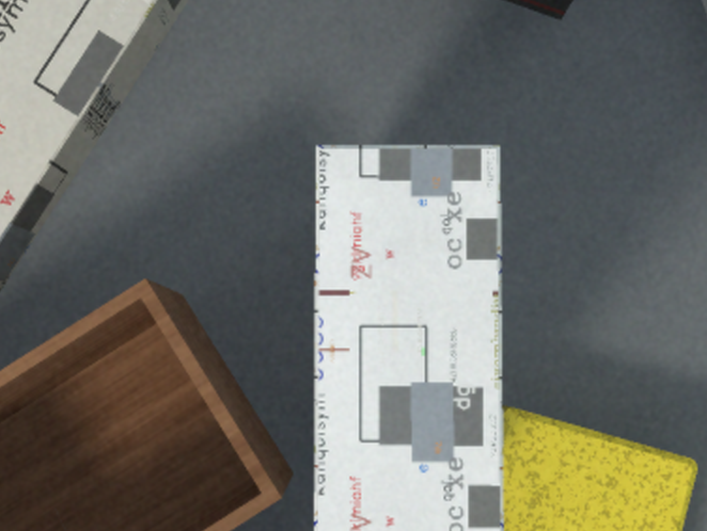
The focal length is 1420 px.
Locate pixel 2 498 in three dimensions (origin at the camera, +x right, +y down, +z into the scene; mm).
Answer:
(-114, 76, 459)

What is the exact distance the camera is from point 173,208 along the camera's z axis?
18.45 inches

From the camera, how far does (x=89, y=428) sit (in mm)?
460

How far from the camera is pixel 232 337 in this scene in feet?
1.528

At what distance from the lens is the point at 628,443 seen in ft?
1.417

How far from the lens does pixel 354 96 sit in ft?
1.547

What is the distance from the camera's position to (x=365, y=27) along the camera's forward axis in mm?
473

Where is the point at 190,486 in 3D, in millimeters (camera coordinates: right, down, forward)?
(-53, 72, 459)

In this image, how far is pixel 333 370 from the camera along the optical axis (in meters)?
0.296

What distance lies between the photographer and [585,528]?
1.407 ft

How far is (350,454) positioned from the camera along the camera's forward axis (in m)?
0.295
